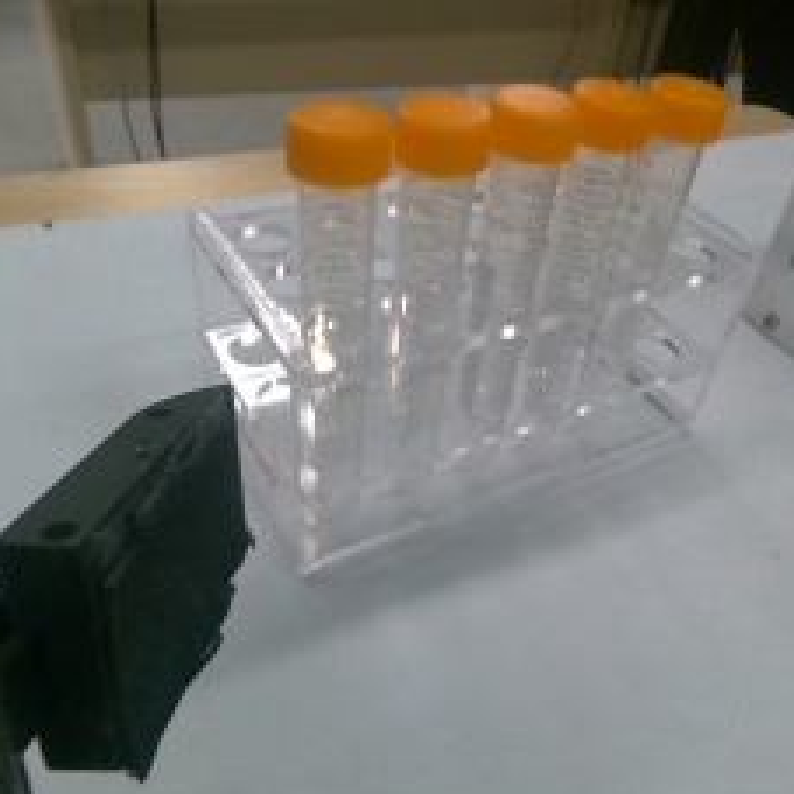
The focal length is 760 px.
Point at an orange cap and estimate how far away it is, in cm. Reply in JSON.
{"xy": [337, 131], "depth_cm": 14.2}
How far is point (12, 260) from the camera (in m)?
0.31
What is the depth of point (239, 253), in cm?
20.2
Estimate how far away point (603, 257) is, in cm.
20.6
